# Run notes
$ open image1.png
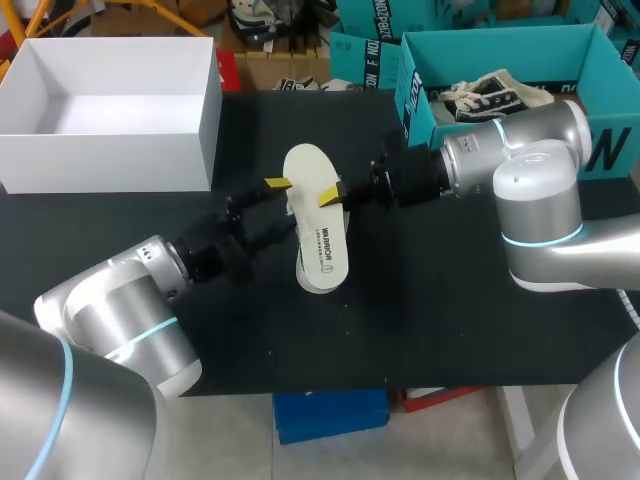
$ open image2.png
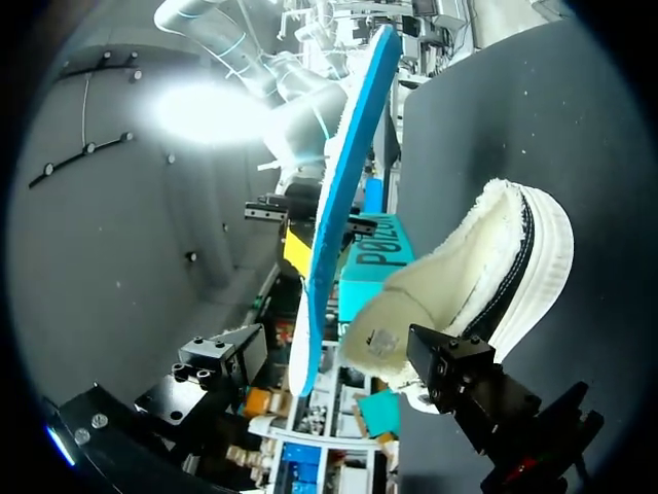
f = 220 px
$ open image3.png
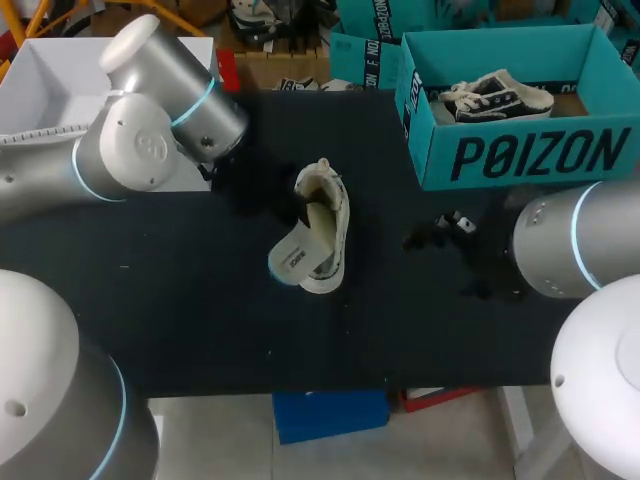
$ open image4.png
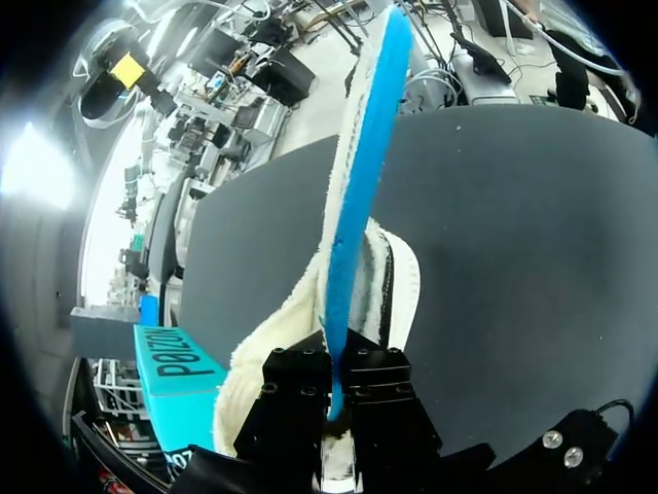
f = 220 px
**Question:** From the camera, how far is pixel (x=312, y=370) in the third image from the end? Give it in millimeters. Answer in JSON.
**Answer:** {"result_mm": 111}

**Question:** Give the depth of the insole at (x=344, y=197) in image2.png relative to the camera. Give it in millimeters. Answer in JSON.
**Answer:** {"result_mm": 81}

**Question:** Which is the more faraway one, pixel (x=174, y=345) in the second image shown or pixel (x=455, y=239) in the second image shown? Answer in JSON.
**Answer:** {"result": "pixel (x=174, y=345) in the second image shown"}

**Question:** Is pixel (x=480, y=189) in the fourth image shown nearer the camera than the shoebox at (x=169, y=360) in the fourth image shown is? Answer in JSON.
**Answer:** {"result": true}

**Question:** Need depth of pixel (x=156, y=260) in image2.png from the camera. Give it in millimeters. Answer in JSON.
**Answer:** {"result_mm": 2005}

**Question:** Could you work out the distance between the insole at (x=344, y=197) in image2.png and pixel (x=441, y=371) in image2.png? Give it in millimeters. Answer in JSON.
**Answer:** {"result_mm": 81}

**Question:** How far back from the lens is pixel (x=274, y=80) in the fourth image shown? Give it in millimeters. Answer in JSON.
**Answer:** {"result_mm": 1454}

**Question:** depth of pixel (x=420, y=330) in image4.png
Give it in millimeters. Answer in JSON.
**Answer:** {"result_mm": 155}

